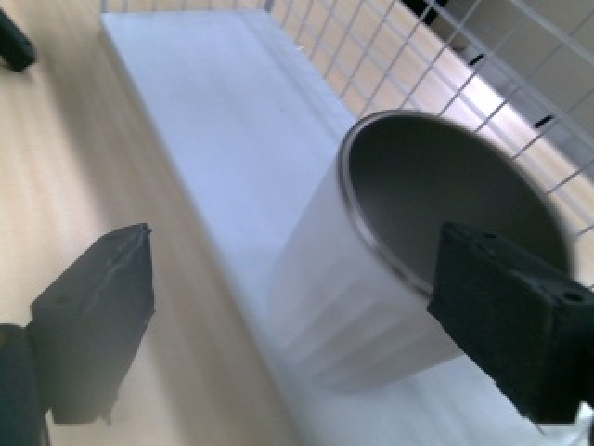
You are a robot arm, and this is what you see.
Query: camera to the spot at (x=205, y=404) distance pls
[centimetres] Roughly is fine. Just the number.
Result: 18
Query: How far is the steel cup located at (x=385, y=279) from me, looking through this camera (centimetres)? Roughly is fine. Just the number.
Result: 12
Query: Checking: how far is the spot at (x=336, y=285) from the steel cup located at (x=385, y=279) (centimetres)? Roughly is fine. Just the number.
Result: 2
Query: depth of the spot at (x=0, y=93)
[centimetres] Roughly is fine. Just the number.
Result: 24
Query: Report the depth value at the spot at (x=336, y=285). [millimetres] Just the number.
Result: 138
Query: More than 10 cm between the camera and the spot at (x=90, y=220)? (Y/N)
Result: Y
